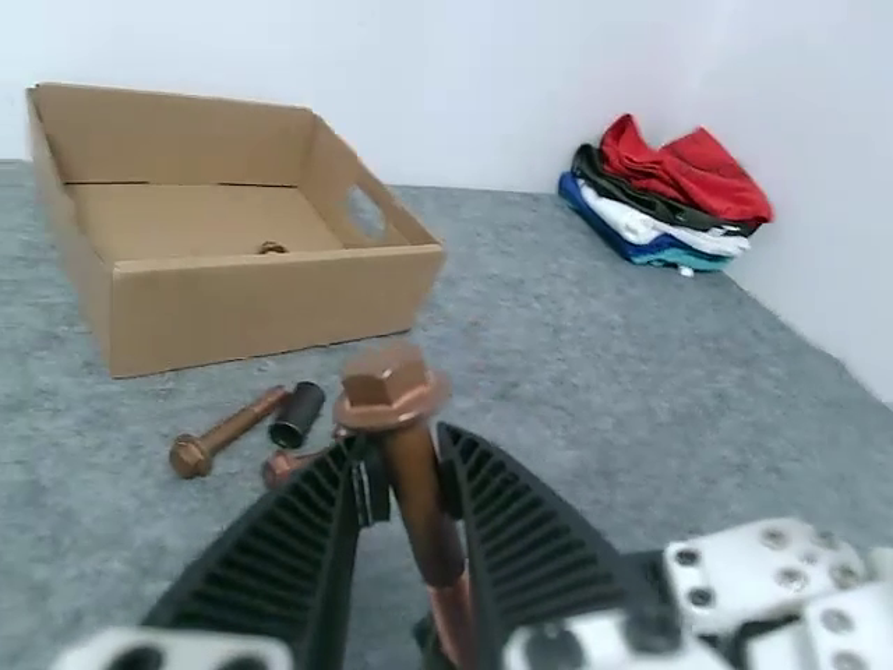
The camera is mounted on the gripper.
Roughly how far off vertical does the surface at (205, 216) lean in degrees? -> 89
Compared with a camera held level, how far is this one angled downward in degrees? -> 35
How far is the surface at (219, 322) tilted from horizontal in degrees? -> 89
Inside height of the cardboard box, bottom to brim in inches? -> 2.5
